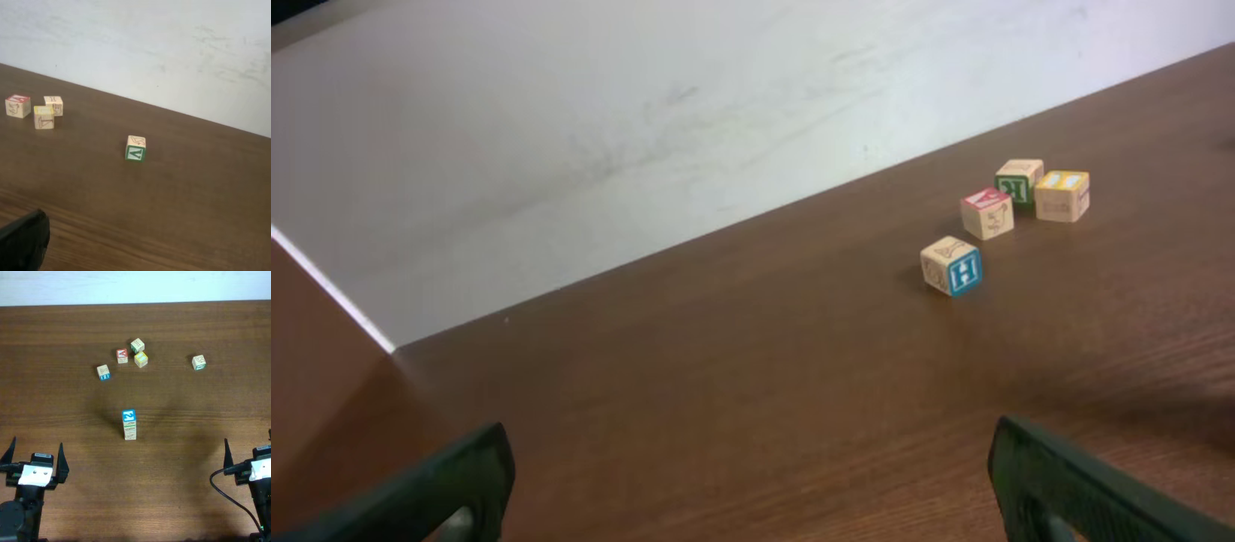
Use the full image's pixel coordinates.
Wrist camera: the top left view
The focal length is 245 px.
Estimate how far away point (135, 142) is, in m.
0.40
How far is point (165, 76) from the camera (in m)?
0.59
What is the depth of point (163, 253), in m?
0.28
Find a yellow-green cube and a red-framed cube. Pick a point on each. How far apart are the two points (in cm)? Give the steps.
Yellow-green cube: pixel (44, 117), depth: about 41.8 cm
Red-framed cube: pixel (17, 105), depth: about 42.7 cm
Offset in the image plane: about 5.8 cm
Depth offset = 42.7 - 41.8 = 0.9 cm
Total distance = sqrt(offset in the image plane^2 + depth offset^2) = sqrt(5.8^2 + 0.9^2) = 5.9 cm
